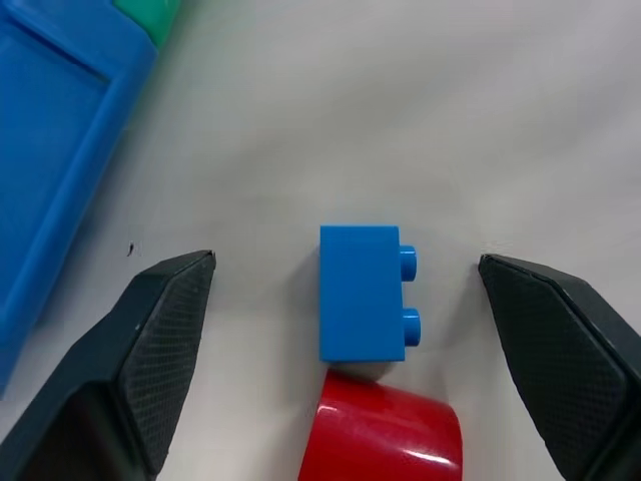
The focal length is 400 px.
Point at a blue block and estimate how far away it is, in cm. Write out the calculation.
Location: (357, 294)
Edge pixels: (369, 225), (369, 362)
Apparent size = 362 − 225 = 137 px
Actual size ≈ 3.0 cm
Depth = focal length × actual size / apparent size = 400 × 3.0 / 137 = 8.8 cm
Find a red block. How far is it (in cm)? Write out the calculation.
Location: (386, 437)
Edge pixels: (312, 426), (459, 426)
Apparent size = 459 − 312 = 147 px
Actual size ≈ 3.2 cm
Depth = focal length × actual size / apparent size = 400 × 3.2 / 147 = 8.7 cm
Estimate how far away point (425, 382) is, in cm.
9.6
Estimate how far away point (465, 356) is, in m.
0.098
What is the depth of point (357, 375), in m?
0.097
